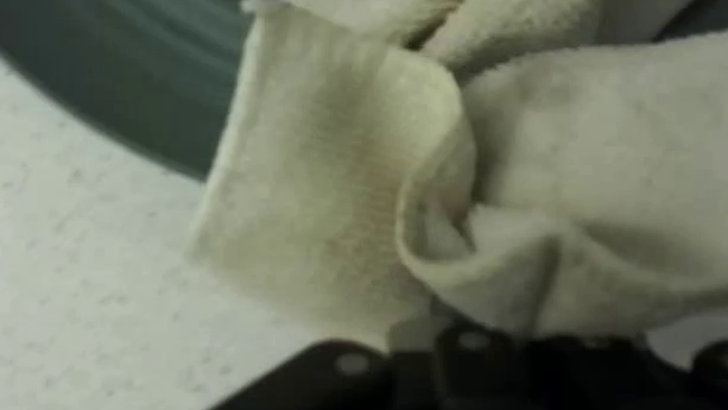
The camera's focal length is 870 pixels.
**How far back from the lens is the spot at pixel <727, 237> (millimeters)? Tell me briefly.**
133 millimetres, roughly.

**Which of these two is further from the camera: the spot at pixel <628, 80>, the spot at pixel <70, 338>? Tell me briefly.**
My answer is the spot at pixel <70, 338>.

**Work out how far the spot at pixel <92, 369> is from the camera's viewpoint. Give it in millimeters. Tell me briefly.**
Maybe 292 millimetres.

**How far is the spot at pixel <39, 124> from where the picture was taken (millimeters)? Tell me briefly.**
The spot at pixel <39, 124> sits about 257 millimetres away.

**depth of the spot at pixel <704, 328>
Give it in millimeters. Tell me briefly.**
It's roughly 255 millimetres from the lens.

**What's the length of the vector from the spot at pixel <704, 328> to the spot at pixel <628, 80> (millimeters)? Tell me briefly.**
Around 138 millimetres, point to point.

